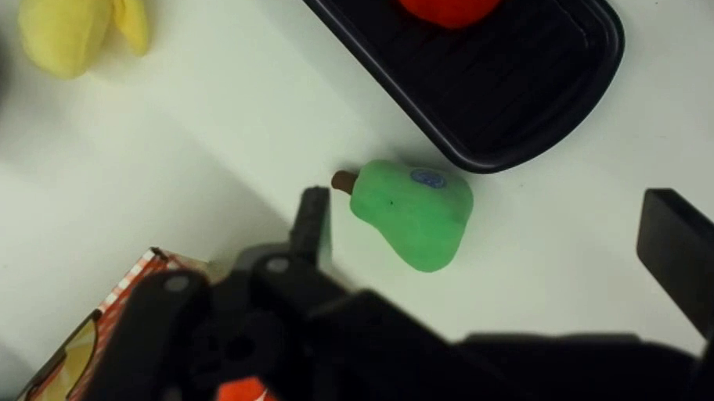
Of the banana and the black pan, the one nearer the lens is the banana.
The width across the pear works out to 3 inches.
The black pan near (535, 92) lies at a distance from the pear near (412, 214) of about 5 inches.
